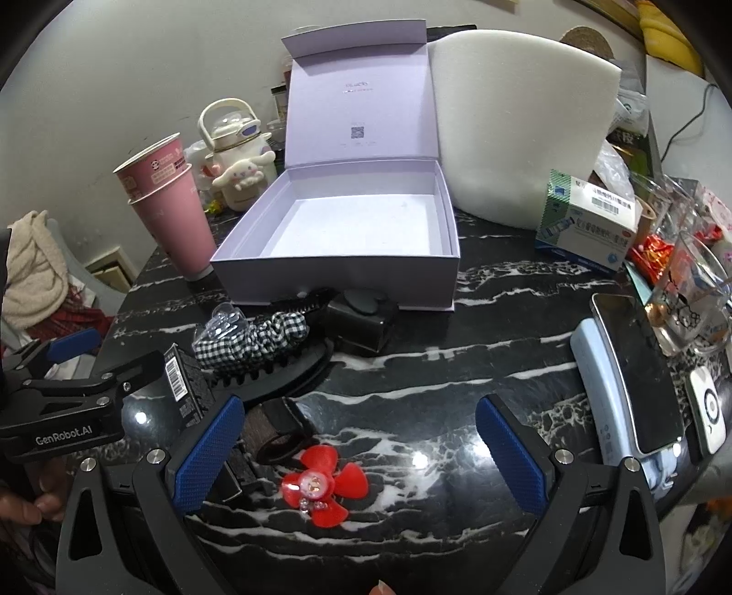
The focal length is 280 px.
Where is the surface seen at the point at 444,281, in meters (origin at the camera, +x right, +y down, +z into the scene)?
(0.067, -0.025, 0.216)

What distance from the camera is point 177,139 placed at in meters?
0.210

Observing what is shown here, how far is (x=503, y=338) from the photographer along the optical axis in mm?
213

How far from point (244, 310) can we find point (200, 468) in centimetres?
21.9

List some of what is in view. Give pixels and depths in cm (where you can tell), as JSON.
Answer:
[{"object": "white foam slab", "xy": [522, 132], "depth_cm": 22.6}, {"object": "white character kettle", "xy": [236, 153], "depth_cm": 33.4}, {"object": "medicine carton", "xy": [588, 217], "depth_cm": 21.5}, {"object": "glass mug", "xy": [691, 293]}, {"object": "phone", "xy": [638, 375]}]

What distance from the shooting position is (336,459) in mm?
162

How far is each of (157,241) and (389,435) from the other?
317mm

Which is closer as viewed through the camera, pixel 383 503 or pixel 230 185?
pixel 383 503

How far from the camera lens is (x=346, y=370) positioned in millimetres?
213

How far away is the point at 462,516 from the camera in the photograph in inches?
5.20

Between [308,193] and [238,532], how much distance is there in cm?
42.5

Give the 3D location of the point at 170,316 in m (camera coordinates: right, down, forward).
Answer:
(-0.226, 0.005, 0.280)

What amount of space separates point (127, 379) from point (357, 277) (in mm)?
180

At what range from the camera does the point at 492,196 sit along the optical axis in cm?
29.9

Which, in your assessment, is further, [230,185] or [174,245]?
[230,185]

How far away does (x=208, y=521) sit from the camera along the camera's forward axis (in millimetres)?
138

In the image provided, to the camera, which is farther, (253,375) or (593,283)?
(593,283)

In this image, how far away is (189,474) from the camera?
6.2 centimetres
